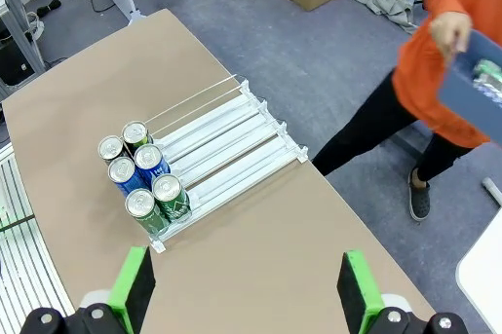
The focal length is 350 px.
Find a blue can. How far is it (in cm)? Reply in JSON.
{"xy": [125, 175], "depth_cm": 60.5}
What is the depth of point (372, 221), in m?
1.616
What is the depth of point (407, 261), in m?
1.521
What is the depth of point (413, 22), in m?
2.214
